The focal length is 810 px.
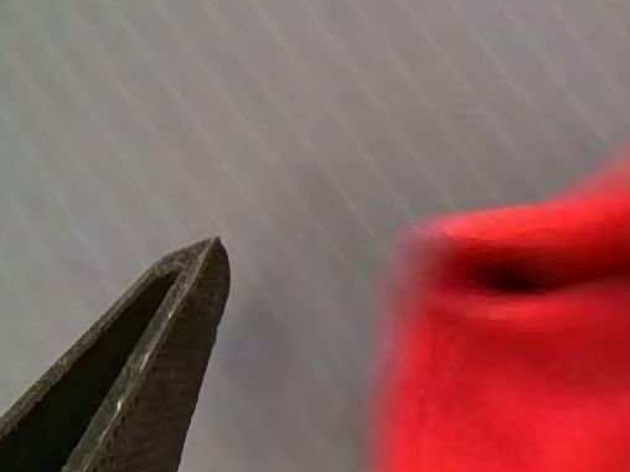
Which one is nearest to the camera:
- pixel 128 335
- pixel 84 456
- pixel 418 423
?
pixel 84 456

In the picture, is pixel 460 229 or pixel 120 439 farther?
pixel 460 229

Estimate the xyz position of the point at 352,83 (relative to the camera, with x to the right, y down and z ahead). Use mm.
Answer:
(7, -26, 142)

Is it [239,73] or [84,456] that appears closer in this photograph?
[84,456]

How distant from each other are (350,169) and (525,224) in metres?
0.032

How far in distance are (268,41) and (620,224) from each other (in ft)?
0.227

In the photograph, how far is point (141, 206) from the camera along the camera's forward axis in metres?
0.147

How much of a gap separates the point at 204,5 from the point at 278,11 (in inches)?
0.53

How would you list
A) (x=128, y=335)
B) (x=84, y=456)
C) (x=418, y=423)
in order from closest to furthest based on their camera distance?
1. (x=84, y=456)
2. (x=128, y=335)
3. (x=418, y=423)

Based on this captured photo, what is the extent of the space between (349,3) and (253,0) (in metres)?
0.017

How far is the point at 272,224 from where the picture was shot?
141mm

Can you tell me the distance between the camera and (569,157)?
5.28 inches

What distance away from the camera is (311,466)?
0.133 metres

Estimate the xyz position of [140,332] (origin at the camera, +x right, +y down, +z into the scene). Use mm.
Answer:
(-21, 12, 104)

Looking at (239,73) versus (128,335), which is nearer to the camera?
(128,335)

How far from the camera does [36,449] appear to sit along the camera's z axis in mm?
88

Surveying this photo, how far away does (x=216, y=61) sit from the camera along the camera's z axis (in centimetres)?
14.9

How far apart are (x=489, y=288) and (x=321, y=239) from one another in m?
0.030

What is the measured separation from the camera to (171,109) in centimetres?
14.9

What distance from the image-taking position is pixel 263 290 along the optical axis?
0.140m

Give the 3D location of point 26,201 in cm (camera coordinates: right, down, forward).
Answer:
(-4.9, -0.6, 15.2)

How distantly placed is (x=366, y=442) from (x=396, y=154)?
0.160 ft

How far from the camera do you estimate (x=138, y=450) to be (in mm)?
93
